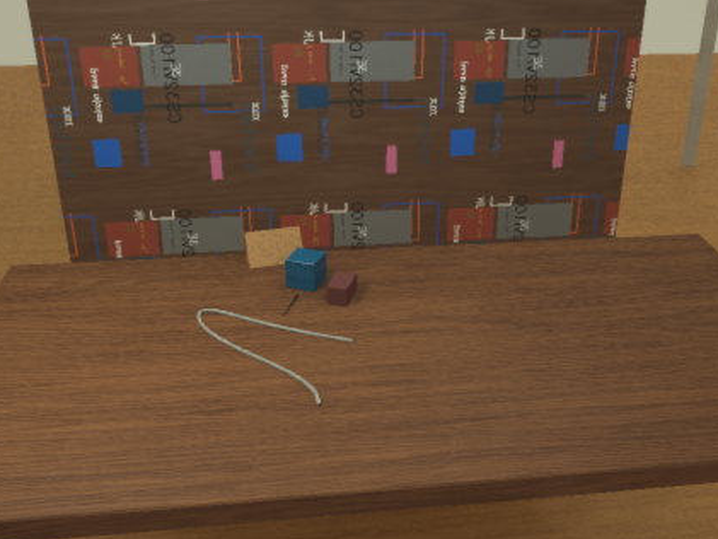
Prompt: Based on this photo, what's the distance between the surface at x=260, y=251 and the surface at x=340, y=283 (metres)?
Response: About 0.18 metres.

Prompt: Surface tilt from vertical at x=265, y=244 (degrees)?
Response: About 37°.

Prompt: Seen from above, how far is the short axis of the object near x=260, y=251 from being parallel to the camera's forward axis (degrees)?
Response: About 16°.

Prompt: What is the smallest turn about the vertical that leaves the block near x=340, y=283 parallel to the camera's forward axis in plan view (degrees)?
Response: About 16°.

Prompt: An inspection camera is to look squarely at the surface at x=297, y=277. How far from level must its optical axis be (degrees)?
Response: About 0°.

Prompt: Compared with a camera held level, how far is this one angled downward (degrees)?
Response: About 27°.

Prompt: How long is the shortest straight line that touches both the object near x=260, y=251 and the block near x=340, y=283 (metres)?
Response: About 0.10 metres.

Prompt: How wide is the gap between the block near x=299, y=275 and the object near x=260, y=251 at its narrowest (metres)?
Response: About 0.04 metres.

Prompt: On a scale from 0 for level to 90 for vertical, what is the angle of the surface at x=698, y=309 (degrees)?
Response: About 0°.

